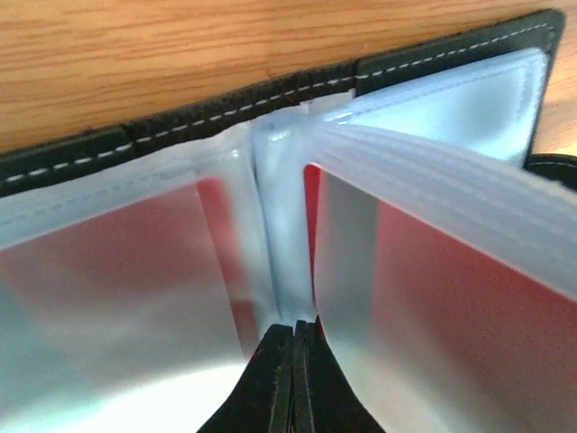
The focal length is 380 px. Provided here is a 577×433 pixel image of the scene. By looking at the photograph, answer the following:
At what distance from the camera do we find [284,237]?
0.077 metres

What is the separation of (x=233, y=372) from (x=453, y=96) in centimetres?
8.0

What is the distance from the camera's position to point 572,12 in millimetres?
90

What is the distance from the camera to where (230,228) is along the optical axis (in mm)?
71

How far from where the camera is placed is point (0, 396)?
0.226 feet

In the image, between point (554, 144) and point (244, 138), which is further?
point (554, 144)

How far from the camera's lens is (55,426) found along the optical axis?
77 mm

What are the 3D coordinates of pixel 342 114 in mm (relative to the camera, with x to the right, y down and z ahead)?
(10, -18, 68)

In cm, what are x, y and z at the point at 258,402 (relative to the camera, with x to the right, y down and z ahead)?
(-0.5, 2.9, 5.9)

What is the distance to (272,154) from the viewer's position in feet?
0.217

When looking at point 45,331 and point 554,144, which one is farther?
point 554,144

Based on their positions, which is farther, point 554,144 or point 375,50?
point 554,144

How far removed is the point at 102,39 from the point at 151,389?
2.74 inches

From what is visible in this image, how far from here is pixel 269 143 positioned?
0.213 ft

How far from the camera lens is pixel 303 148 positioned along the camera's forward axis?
2.68 inches

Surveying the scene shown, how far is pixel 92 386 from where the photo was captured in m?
0.076

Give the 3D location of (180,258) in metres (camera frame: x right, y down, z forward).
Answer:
(-0.020, 0.008, 0.069)

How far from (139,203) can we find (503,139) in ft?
0.275

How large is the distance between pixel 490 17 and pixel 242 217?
0.225ft
